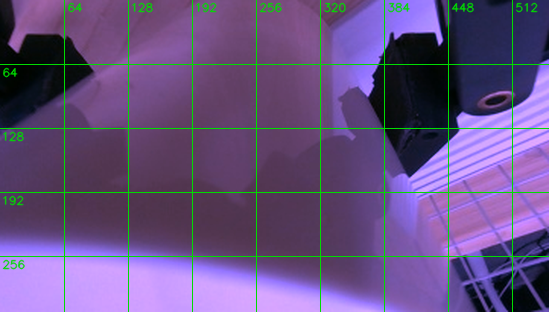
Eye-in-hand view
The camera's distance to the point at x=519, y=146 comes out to 22.5 cm.
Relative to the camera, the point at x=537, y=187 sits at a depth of 27.4 cm.
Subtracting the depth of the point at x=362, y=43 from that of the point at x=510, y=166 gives 7.8 cm.
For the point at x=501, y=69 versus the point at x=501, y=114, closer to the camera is the point at x=501, y=69.
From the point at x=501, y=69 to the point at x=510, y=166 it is 23.9 cm.
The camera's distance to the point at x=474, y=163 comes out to 23.4 cm.
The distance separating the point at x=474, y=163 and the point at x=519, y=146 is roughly 2.9 cm.
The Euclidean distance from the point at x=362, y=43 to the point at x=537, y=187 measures 21.3 cm.
